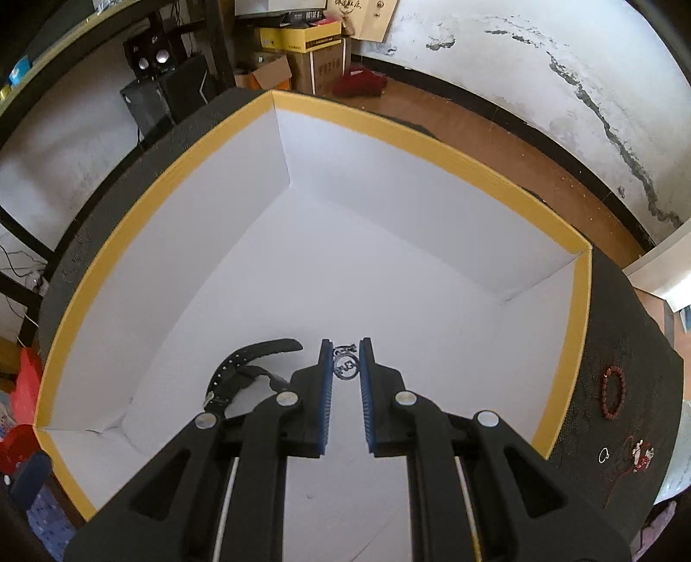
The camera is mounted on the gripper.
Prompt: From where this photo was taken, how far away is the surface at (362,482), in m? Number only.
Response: 0.153

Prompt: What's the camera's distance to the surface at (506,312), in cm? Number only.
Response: 19.5

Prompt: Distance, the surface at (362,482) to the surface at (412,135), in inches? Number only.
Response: 9.1

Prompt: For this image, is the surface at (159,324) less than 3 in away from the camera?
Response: no

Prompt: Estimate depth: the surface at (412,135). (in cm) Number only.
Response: 13.2

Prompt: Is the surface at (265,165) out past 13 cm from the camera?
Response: yes

